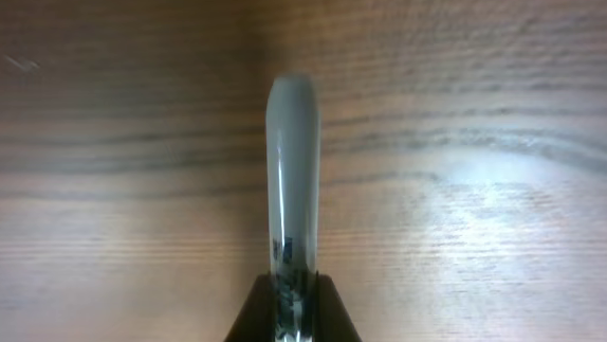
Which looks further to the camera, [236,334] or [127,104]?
[127,104]

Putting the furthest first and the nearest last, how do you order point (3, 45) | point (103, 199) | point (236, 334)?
point (103, 199) → point (3, 45) → point (236, 334)

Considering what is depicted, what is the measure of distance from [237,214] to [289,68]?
4.9 centimetres

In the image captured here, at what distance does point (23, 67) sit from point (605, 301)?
0.621 feet

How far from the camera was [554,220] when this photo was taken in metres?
0.101

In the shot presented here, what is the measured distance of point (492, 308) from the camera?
0.121 metres

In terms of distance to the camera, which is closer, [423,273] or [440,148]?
[440,148]

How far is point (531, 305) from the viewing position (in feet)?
0.391

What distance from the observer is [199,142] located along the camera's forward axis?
96 millimetres

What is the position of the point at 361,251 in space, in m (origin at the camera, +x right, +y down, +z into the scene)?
(0.019, 0.026, 0.112)

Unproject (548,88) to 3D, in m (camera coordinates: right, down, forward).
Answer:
(0.058, -0.020, 0.082)

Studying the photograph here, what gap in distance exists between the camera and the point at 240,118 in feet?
0.299

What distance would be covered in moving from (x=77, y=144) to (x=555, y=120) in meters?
0.130

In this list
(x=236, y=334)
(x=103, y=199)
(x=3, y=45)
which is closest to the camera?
(x=236, y=334)

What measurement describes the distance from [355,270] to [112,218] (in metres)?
0.083

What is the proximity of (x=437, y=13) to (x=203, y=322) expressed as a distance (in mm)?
134

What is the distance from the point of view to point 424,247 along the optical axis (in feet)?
0.359

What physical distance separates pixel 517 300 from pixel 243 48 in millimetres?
120

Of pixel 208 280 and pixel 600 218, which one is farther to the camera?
pixel 208 280

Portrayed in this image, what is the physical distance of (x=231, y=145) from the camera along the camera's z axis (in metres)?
0.096

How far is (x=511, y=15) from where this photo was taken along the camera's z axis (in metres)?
0.074

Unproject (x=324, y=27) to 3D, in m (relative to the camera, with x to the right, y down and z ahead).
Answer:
(0.005, -0.033, 0.078)

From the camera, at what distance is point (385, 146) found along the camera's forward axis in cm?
9.3
